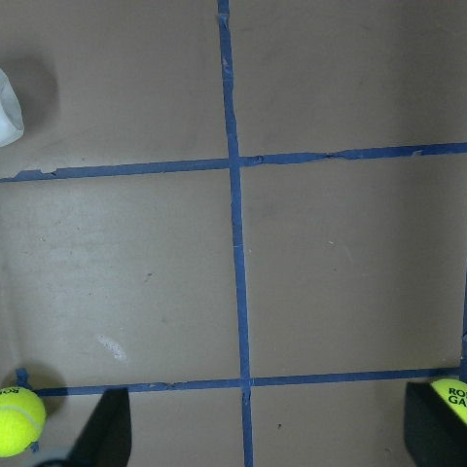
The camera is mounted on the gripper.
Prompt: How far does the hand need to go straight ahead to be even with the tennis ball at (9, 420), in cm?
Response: 26.9

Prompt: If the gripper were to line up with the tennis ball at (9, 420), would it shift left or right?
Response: left

